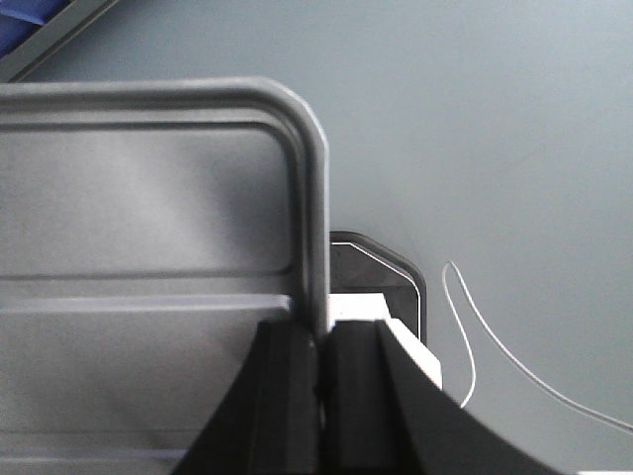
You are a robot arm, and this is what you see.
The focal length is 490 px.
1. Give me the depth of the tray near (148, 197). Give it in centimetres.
11.6
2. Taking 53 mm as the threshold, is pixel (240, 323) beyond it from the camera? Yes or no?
yes
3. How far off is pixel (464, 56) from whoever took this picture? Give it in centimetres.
90.5
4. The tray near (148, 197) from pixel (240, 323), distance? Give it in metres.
0.038
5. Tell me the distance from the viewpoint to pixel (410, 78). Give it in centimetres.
91.2
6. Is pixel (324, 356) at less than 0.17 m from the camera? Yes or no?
yes
